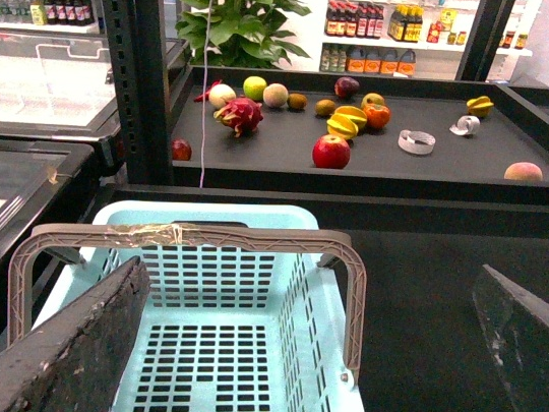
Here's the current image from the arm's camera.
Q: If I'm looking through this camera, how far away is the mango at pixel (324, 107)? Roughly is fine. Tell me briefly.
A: The mango at pixel (324, 107) lies at roughly 137 cm from the camera.
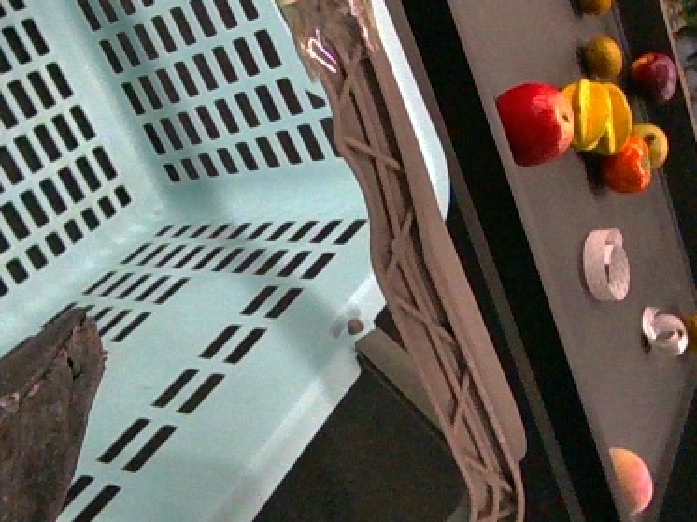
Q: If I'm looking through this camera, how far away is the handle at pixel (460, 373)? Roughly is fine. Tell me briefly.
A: The handle at pixel (460, 373) lies at roughly 17 cm from the camera.
